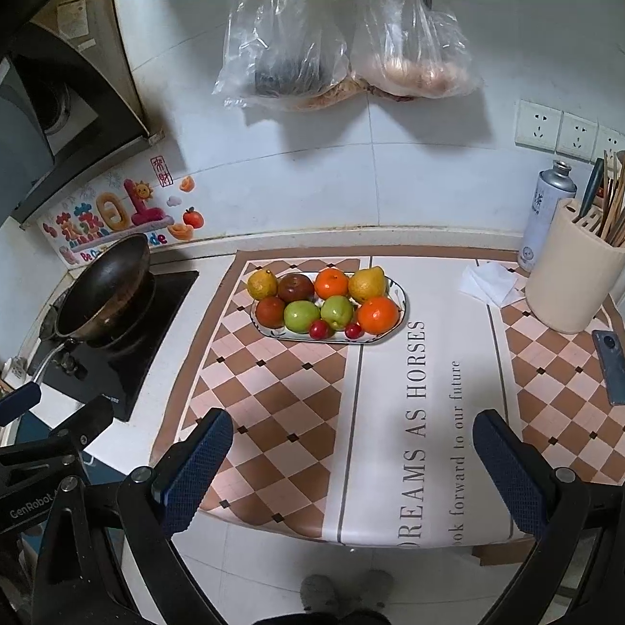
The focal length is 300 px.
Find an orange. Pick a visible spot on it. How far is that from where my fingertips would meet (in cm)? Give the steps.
Where the fingertips would meet: pixel (353, 408), depth ~ 12.9 cm
Orange: pixel (379, 313), depth ~ 44.9 cm
Ahead = object depth - fingertip depth = 44.9 - 12.9 = 32.0 cm
Right of the fingertips ~ 4.1 cm
Down from the fingertips ~ -5.6 cm
Distance = sqrt(ahead**2 + right**2 + down**2) = sqrt(32.0**2 + 4.1**2 + (-5.6)**2) = 32.7 cm
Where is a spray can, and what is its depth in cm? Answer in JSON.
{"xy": [555, 185], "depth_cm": 38.6}
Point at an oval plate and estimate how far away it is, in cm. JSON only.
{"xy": [397, 292], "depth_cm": 51.3}
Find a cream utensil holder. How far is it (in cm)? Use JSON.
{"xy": [576, 269], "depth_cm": 35.4}
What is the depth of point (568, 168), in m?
0.364
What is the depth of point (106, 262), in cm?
57.1
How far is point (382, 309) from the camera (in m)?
0.450
